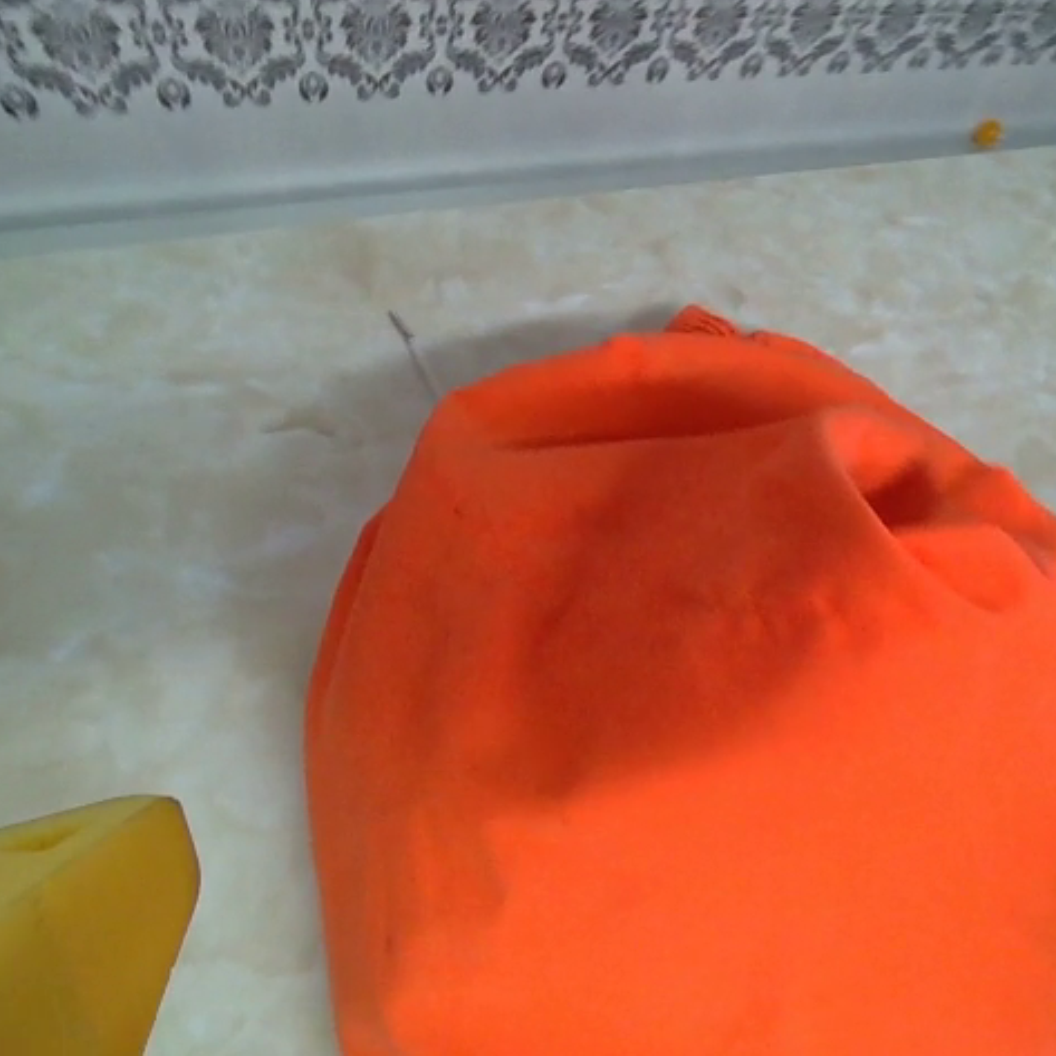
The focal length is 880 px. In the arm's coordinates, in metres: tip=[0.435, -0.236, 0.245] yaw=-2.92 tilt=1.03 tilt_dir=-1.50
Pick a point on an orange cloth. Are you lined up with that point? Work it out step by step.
Orange cloth: at (724, 708)
Where the gripper would land if it went straight down: (474, 976)
Offset right in the picture ≈ 0.047 m
Offset up in the picture ≈ 0.053 m
Picture right, in the arm's axes = (cos(yaw), sin(yaw)) = (cos(-2.92), sin(-2.92)) = (-0.976, -0.220)
Picture up, in the arm's axes = (-sin(yaw), cos(yaw)) = (0.220, -0.976)
Move = offset right · picture right + offset up · picture up = 0.047 · (-0.976, -0.220) + 0.053 · (0.220, -0.976) = (-0.034, -0.062) m
Target = tip + move = (0.435, -0.236) + (-0.034, -0.062) = (0.401, -0.298) m
Distance to move = √((-0.034)² + (-0.062)²) = 0.071 m
Lined up (within 0.02 m)? 0.071 ≥ 0.02, so no
